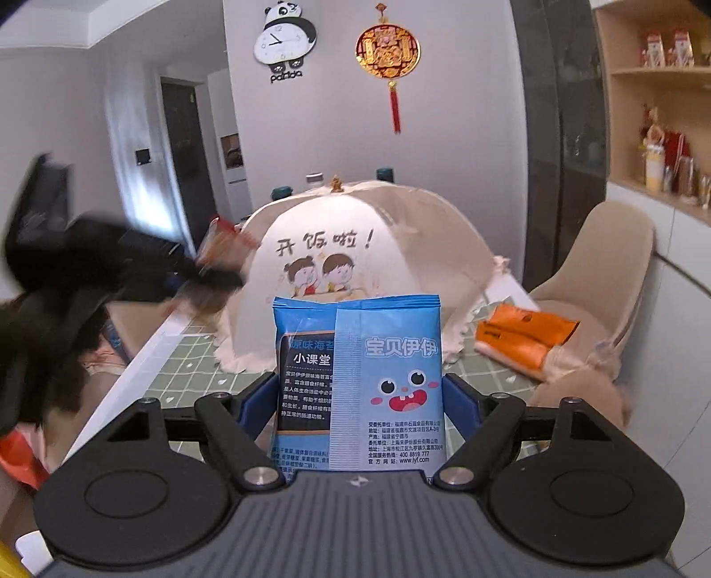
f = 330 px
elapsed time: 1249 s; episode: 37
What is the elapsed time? The elapsed time is 1249 s.
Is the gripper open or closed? The gripper's jaws are partly open, with a packet held between them.
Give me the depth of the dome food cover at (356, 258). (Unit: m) 0.6 metres.
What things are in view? In view are a blue snack packet, a dome food cover, a table with a checked cloth, orange packets, chairs, shelves, a panda clock, a red and gold wall hanging and black grippers.
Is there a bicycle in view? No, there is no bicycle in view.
